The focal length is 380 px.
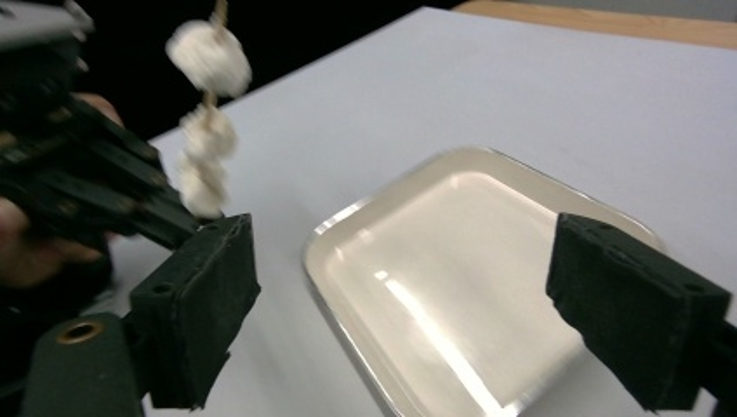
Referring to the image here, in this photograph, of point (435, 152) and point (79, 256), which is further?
point (435, 152)

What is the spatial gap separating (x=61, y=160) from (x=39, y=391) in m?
0.18

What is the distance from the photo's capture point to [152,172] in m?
0.20

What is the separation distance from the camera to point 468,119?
0.33 meters

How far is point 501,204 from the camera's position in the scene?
24.1 cm

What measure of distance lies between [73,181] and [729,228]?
1.067 ft

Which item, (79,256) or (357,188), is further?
(357,188)

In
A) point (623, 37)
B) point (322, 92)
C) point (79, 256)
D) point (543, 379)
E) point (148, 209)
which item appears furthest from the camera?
point (322, 92)

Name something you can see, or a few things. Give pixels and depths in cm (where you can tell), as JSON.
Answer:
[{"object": "tray", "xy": [452, 252], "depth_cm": 22.4}, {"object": "blurred marshmallows", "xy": [207, 131]}]

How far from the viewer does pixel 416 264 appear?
0.23 m

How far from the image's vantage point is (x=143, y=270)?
293 mm

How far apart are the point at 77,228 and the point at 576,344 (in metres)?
0.24

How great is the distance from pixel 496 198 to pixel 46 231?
255 mm

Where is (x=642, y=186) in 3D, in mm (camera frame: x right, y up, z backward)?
(165, 14, -224)

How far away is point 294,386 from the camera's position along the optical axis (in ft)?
0.63

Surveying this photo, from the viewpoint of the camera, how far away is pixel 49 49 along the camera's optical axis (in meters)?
0.17

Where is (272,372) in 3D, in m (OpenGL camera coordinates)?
(-0.051, -0.087, -0.201)

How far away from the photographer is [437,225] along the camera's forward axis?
0.24 metres
